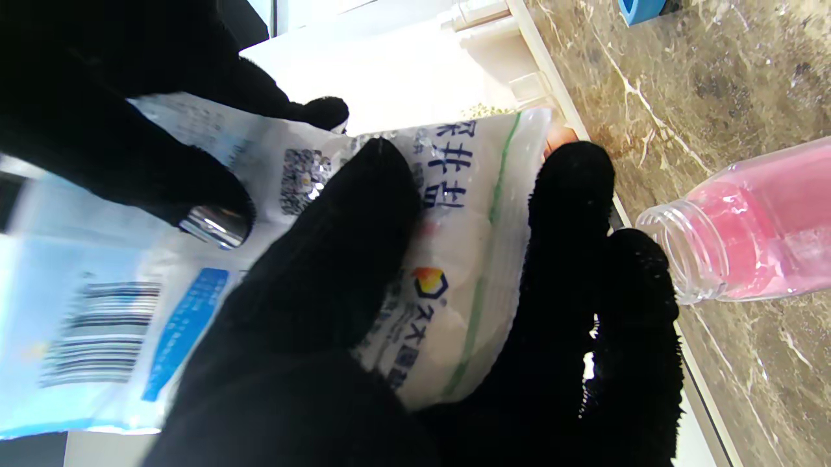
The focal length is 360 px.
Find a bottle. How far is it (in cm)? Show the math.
Position in the image: (743, 232)
Edges: (729, 167), (766, 298)
Span in pixels = sqrt((766 - 729)^2 + (298 - 167)^2) = 136 px
Actual span: about 5.7 cm
Distance = focal length * actual span / span in pixels = 360 * 5.7 / 136 = 15.1 cm
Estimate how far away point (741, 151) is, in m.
0.27
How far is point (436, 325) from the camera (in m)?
0.08
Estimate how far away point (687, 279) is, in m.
0.15
